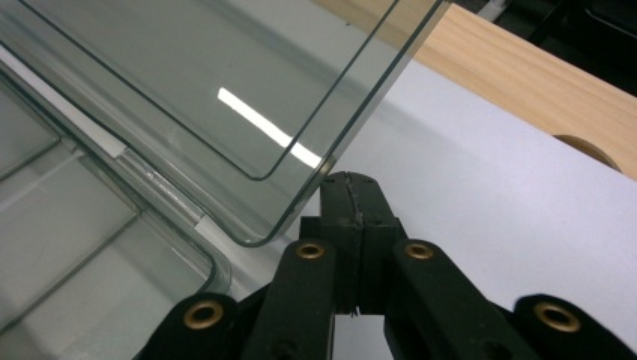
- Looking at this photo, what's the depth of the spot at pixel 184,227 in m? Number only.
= 0.117
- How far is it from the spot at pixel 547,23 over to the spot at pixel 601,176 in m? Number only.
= 0.805
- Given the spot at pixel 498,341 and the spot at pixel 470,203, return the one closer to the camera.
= spot at pixel 498,341
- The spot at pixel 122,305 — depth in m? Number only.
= 0.104
